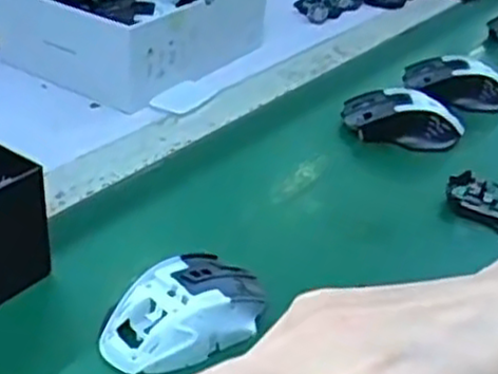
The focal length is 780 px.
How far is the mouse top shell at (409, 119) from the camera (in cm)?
74.9
